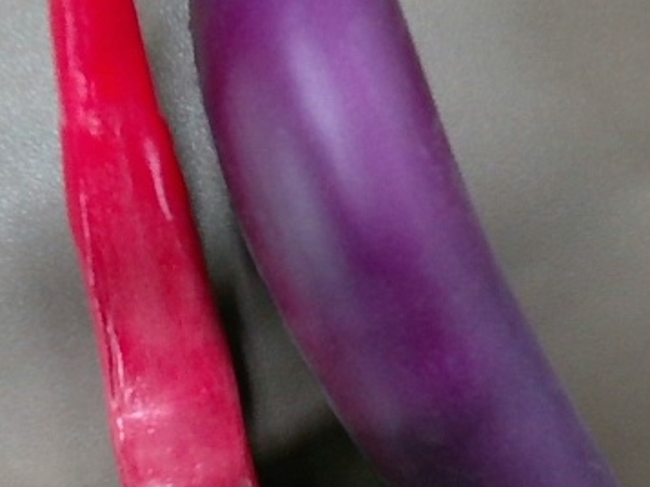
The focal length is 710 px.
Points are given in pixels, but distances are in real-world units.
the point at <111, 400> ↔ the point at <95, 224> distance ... 0.033 metres.
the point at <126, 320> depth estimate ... 0.121 metres.
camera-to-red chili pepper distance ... 0.123 metres.
